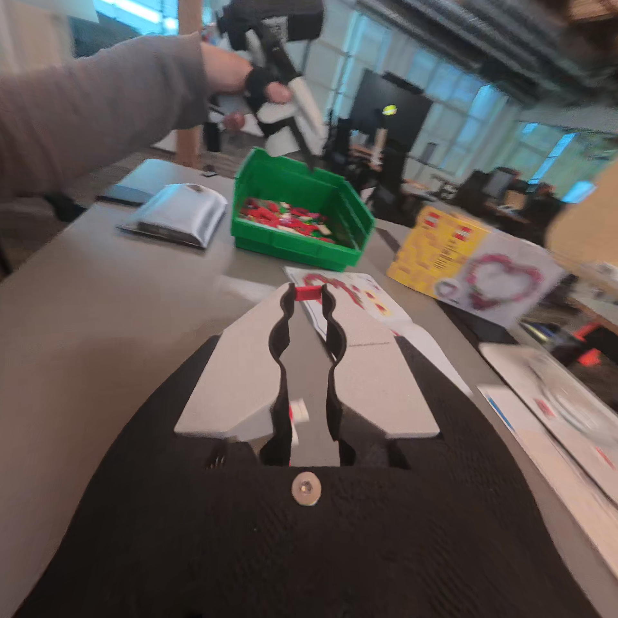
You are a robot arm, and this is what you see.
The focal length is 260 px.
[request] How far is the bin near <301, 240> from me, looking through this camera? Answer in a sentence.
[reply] The camera sees the bin near <301, 240> at a depth of 0.392 metres.
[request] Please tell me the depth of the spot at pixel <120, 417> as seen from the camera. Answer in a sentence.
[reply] Along the camera's viewing axis, the spot at pixel <120, 417> is 0.182 metres out.
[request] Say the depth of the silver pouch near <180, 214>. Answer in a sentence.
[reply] In camera coordinates, the silver pouch near <180, 214> has a depth of 0.402 metres.
